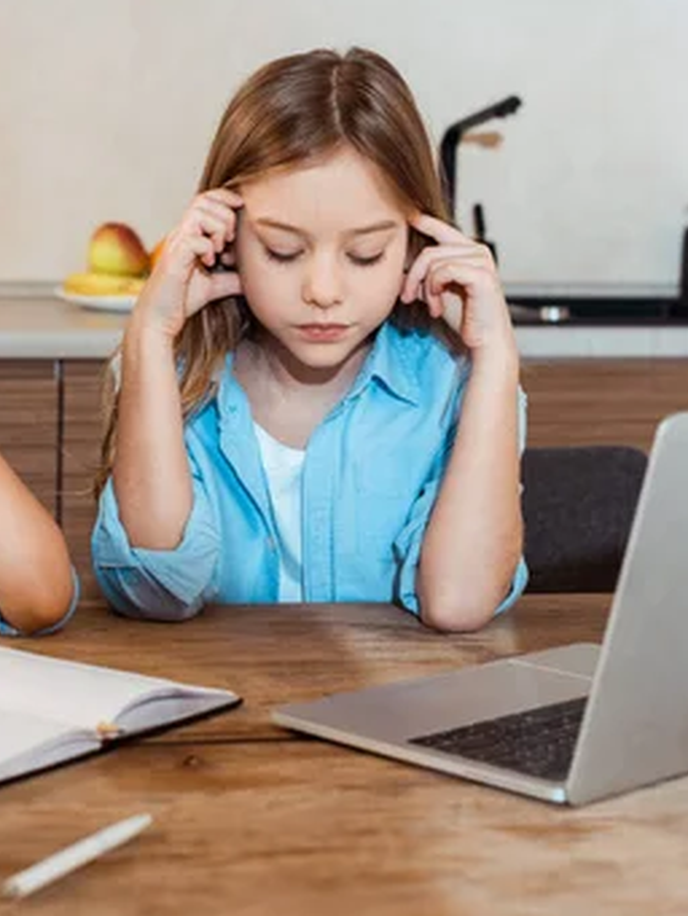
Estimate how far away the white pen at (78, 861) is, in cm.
97.9
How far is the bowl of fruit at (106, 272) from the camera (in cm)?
300.6
